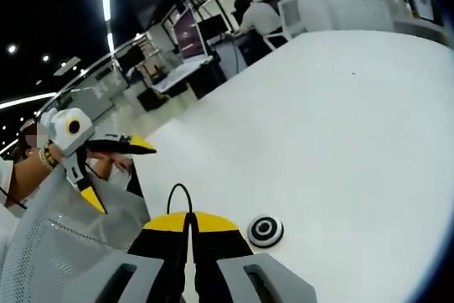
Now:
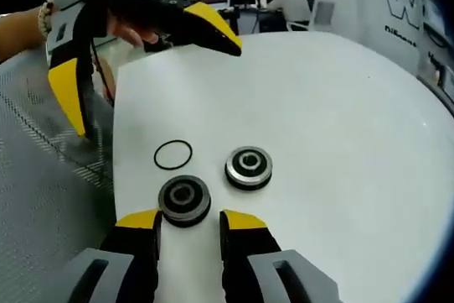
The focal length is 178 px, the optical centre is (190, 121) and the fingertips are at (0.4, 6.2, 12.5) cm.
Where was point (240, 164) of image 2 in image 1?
[257, 232]
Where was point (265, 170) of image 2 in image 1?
[277, 231]
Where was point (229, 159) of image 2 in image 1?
[249, 230]
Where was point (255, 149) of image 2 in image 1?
[267, 216]
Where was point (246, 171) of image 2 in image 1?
[262, 236]
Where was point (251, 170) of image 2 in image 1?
[266, 235]
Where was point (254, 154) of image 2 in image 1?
[266, 221]
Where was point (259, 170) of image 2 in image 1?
[272, 233]
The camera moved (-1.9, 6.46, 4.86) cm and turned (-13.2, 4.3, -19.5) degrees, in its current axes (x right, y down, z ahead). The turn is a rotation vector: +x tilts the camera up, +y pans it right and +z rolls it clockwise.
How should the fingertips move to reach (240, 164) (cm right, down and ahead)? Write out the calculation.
Match in image 1: (257, 232)
Lens distortion: too large to triangulate
Estimated depth ≈ 14.3 cm
Right of the camera ≈ 4.2 cm
Down from the camera ≈ 3.6 cm
From the fingertips = (right, down, depth) − fingertips = (4.2, 3.6, 14.3) − (0.4, 6.2, 12.5) = (3.8, -2.6, 1.8) cm
Between the fingers? no
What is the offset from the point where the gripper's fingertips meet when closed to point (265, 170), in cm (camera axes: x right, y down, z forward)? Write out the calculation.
Match in image 1: (277, 231)
Lens distortion: too large to triangulate
Estimated depth ≈ 13.6 cm
Right of the camera ≈ 6.3 cm
Down from the camera ≈ 4.1 cm
From the fingertips = (right, down, depth) − fingertips = (6.3, 4.1, 13.6) − (0.4, 6.2, 12.5) = (5.9, -2.1, 1.1) cm
Between the fingers? no
